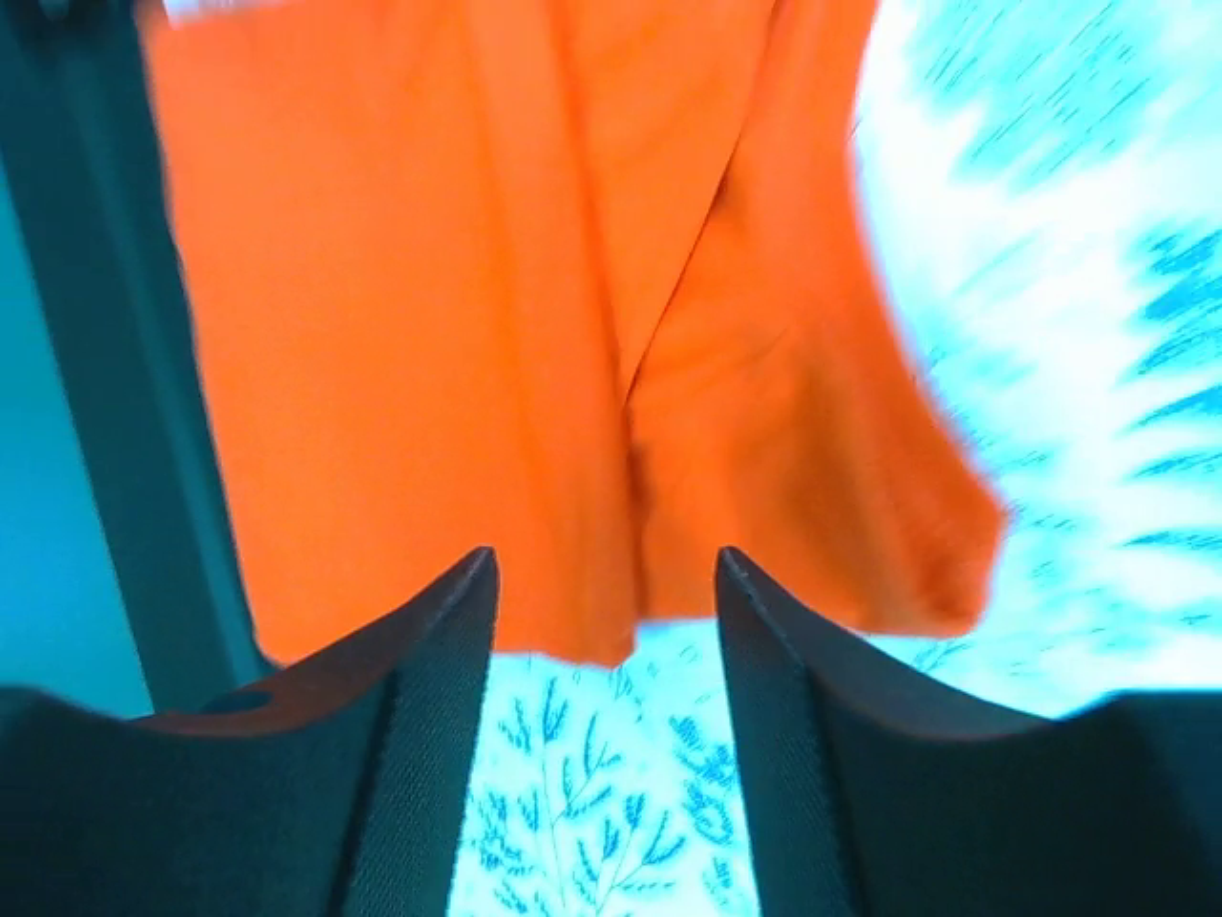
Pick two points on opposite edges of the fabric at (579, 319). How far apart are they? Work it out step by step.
True size ≈ 21.8 cm
Edges: (199, 352), (881, 294)
Size in the image = √((881 - 199)² + (352 - 294)²) = 684 px
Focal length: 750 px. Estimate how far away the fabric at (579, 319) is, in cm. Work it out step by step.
Distance = focal length · true size / size in the image = 750 · 21.8 / 684 = 23.9 cm
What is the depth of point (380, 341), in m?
0.242
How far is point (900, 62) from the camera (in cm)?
20.3
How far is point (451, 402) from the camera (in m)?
0.241
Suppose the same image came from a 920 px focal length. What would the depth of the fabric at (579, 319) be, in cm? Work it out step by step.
Distance = focal length · true size / size in the image = 920 · 21.8 / 684 = 29.3 cm
